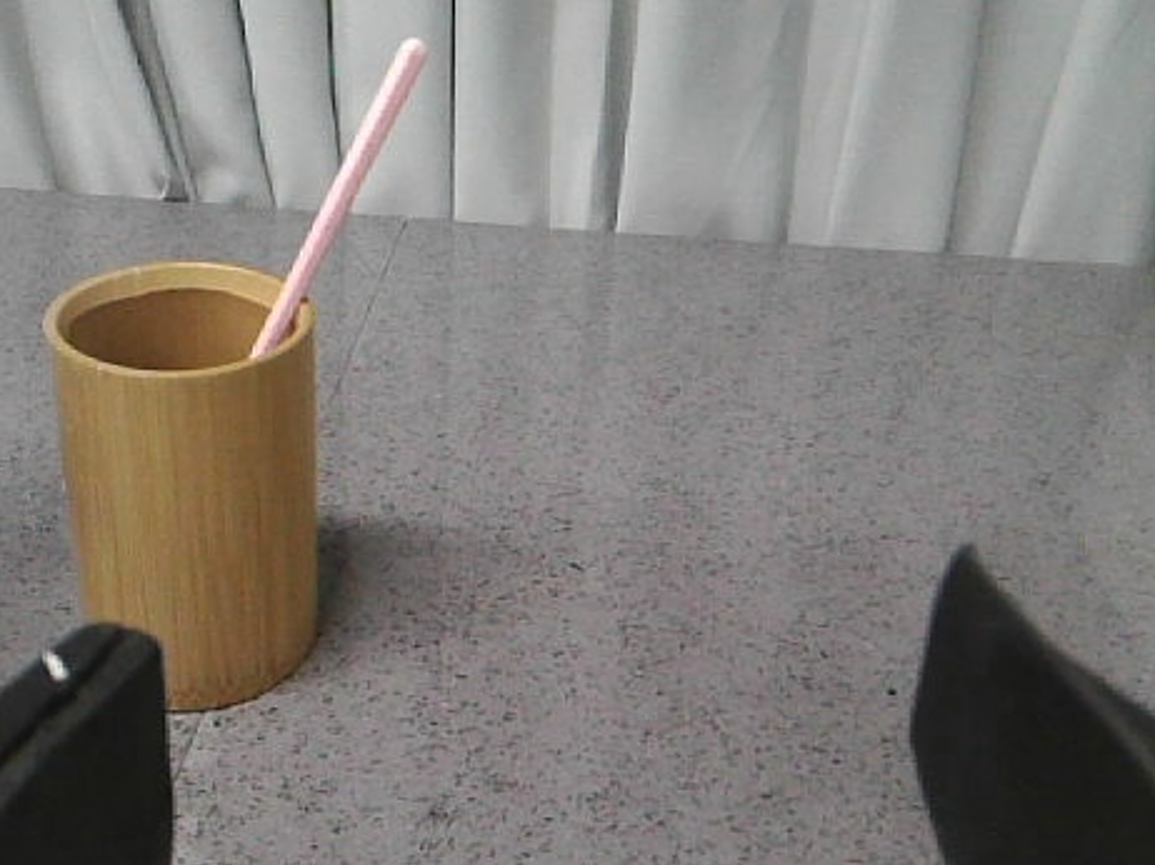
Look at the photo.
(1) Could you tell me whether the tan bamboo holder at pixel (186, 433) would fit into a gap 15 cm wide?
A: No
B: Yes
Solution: B
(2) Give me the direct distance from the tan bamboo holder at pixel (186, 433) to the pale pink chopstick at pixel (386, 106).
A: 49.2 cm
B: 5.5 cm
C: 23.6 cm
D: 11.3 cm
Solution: D
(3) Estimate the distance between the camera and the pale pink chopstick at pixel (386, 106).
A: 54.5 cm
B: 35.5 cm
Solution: B
